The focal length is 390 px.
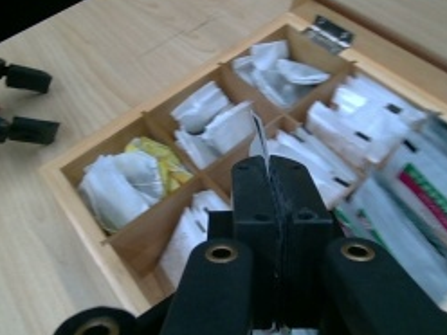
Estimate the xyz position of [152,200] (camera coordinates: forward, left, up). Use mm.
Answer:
(254, 46, -21)

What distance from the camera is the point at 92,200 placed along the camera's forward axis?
0.843ft

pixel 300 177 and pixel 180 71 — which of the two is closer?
pixel 300 177

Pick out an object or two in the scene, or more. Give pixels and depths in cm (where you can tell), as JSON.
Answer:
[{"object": "box", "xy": [87, 206], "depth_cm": 26.0}, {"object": "thin tea packet", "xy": [262, 145]}]

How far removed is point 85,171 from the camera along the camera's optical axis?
0.27 metres

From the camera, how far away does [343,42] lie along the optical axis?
0.29m

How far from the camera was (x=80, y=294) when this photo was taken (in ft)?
0.94

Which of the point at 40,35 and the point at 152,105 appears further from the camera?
the point at 40,35

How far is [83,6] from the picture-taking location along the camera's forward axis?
19.59 inches

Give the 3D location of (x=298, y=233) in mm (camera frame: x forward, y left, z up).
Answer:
(77, -15, -13)

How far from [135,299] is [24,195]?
0.633ft

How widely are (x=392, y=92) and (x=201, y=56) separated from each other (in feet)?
0.71

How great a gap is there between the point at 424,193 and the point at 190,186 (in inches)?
5.28

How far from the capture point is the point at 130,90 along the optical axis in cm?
40.0

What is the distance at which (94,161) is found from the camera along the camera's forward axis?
0.27 metres

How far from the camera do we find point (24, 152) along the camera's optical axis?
371mm

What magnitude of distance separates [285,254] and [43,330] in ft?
0.85

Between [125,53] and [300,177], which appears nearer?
[300,177]
